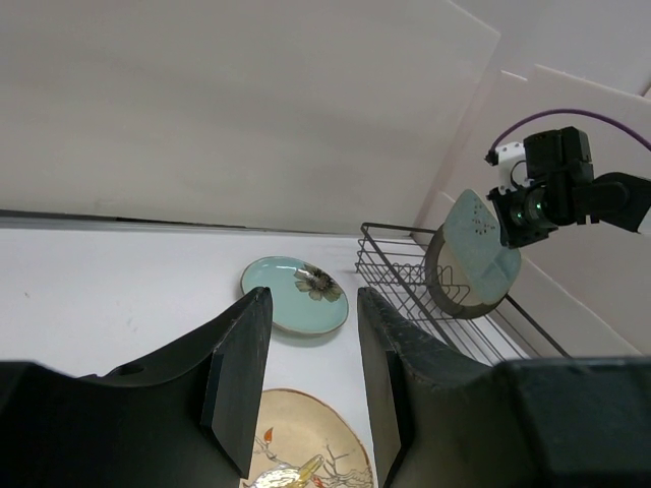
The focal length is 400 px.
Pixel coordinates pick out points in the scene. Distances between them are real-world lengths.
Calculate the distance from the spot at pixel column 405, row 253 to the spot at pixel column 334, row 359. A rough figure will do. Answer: 49 cm
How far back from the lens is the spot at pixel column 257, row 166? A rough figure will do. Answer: 82 cm
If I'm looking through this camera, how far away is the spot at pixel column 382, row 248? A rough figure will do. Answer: 103 cm
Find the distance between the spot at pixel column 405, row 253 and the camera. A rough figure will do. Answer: 105 cm
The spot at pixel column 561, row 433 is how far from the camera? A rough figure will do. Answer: 3 cm
